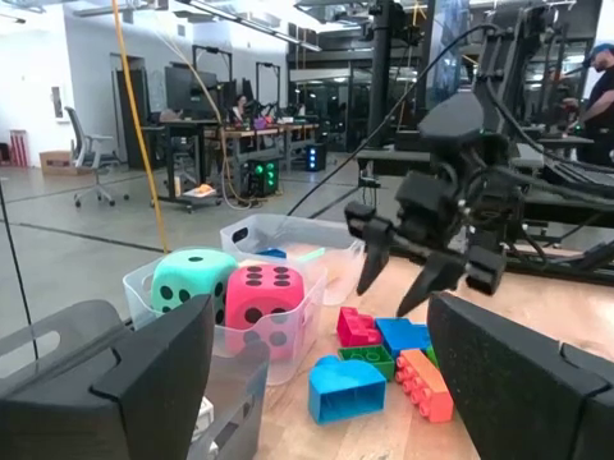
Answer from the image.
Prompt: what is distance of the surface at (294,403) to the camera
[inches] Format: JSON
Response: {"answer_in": 14.5}

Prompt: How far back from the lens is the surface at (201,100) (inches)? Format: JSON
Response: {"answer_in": 172.7}

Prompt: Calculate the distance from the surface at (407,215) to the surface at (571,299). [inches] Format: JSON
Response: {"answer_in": 12.4}

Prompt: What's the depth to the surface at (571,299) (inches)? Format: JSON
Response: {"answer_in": 23.7}

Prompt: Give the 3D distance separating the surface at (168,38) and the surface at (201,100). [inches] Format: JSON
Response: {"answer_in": 59.7}

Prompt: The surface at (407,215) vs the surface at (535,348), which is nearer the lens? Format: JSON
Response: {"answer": "surface at (535,348)"}

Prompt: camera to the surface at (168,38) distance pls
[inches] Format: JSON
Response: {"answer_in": 206.0}

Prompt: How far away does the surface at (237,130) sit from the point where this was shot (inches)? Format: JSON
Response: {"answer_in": 182.2}

